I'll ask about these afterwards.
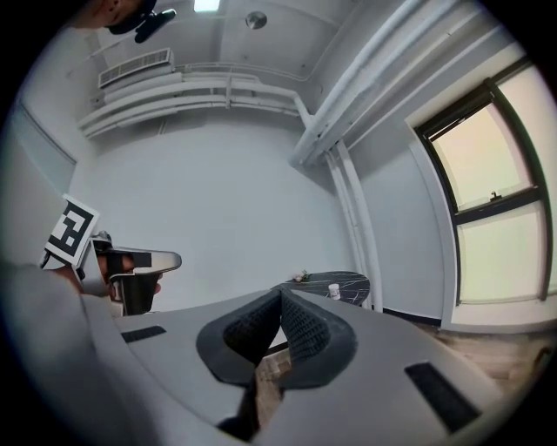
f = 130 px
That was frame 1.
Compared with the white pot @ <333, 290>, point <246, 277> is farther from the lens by 535 mm.
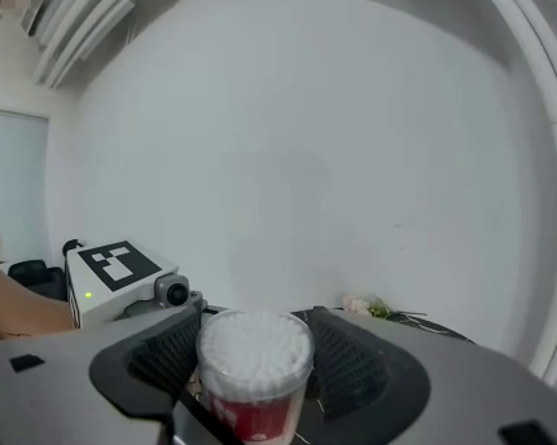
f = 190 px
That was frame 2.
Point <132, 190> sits 1040 mm from the camera.
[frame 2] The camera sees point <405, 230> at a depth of 639 mm.
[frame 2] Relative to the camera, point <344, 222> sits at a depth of 700 mm.
